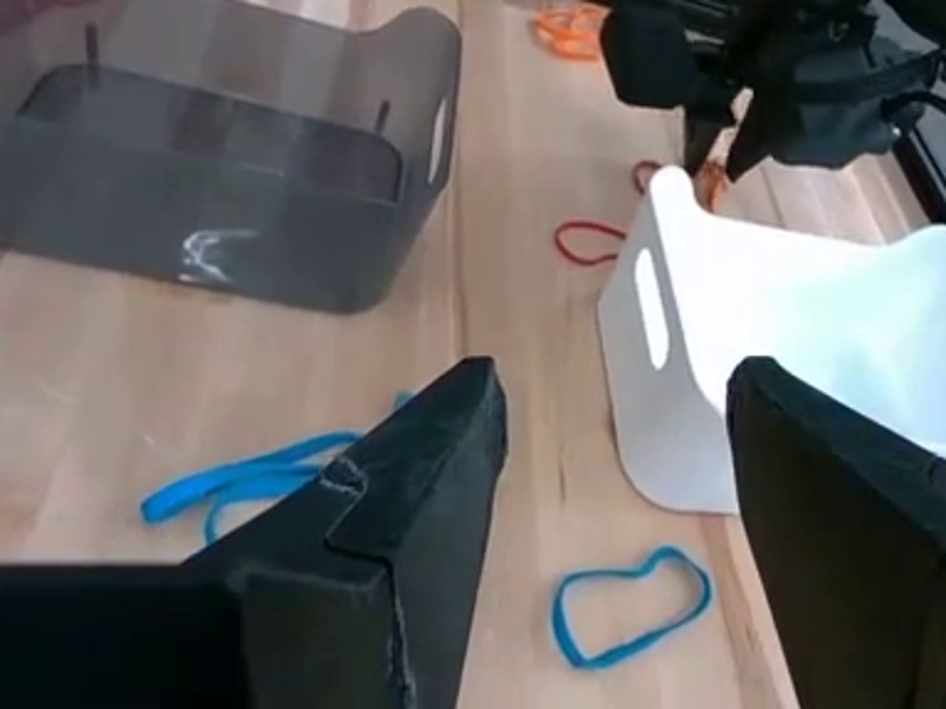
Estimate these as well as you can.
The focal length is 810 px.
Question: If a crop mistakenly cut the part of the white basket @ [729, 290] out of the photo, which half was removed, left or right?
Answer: right

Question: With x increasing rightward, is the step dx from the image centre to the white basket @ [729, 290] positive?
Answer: yes

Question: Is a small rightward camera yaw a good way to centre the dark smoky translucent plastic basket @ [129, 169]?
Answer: no

